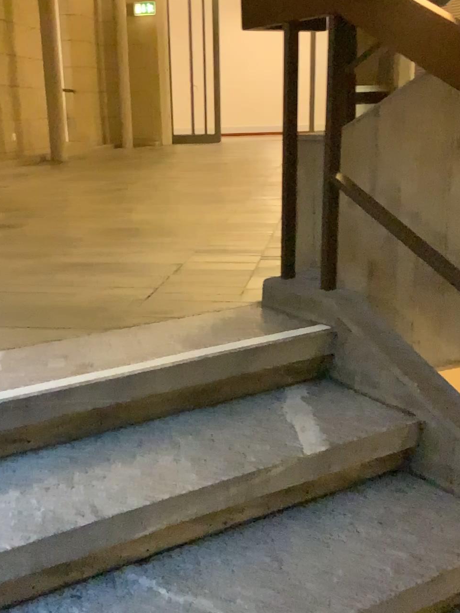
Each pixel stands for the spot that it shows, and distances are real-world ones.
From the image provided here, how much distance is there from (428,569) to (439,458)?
376 millimetres

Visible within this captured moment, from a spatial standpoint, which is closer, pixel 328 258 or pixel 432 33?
pixel 432 33

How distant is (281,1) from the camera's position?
2.12 metres

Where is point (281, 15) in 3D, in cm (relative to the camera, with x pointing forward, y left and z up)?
(214, -14, 80)

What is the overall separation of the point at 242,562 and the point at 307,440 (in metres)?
0.35

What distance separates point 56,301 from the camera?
8.02ft

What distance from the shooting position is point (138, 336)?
2.05m

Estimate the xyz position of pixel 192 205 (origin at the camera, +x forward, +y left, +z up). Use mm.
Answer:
(4454, 219, 590)

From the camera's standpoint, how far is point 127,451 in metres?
1.71

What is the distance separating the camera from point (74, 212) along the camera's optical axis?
4372mm

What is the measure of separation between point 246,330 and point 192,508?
649 millimetres

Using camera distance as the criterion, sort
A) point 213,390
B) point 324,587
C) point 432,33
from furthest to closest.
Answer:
point 213,390, point 432,33, point 324,587

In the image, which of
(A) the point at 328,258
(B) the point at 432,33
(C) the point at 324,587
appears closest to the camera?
(C) the point at 324,587

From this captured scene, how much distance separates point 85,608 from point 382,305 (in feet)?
4.14

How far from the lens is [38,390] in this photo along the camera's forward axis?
169cm

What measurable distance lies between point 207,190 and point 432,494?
11.2 ft

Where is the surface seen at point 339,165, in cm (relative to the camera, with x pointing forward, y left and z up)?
(215, -30, 39)

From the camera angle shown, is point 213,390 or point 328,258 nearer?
point 213,390

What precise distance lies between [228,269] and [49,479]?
141 cm

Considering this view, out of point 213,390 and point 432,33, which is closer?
point 432,33

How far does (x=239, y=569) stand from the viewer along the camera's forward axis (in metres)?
1.53

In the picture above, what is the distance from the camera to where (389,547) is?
63.2 inches

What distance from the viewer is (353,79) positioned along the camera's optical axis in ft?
6.81
